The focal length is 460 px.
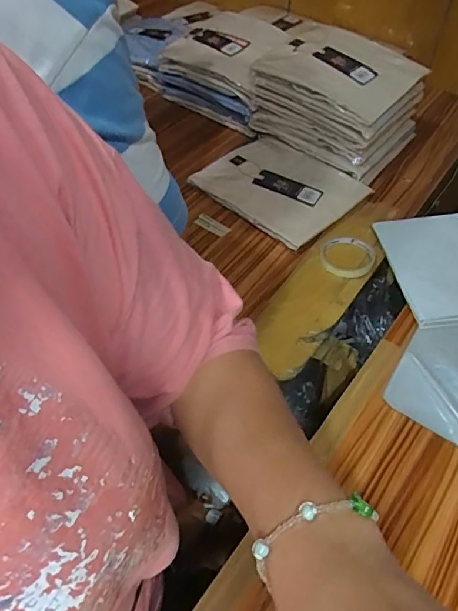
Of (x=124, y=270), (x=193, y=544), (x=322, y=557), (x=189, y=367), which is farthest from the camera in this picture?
(x=193, y=544)

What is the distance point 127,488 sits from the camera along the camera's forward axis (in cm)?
22.8

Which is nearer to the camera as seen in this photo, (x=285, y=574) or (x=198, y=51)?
(x=285, y=574)

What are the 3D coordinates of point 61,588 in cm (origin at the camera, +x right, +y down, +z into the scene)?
(-7.4, 12.5, 20.7)

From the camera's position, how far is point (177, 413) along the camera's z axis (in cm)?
33.1

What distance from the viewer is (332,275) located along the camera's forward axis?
2.296ft

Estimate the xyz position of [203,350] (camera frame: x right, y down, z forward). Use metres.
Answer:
(-0.017, 0.031, 0.318)

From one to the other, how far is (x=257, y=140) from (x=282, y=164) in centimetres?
11.6

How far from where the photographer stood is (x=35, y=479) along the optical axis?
0.625 feet

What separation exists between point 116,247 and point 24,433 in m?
0.098

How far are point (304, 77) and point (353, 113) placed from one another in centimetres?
10.7

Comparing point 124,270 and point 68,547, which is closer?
point 68,547

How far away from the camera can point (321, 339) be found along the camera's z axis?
63.0 centimetres

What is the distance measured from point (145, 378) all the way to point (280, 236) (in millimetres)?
498

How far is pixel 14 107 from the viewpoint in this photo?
17.8cm

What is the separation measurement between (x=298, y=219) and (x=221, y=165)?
20.3 cm

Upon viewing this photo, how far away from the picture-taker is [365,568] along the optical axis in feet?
0.564

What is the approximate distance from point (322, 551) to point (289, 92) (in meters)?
0.789

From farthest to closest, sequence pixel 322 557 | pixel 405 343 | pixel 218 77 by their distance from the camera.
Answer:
pixel 218 77 → pixel 405 343 → pixel 322 557

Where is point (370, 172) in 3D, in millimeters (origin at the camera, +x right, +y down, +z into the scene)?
(267, -252, 861)

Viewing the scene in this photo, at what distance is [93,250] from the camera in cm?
22.1

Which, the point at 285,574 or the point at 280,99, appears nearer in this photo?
the point at 285,574

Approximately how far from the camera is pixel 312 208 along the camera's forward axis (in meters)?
0.771
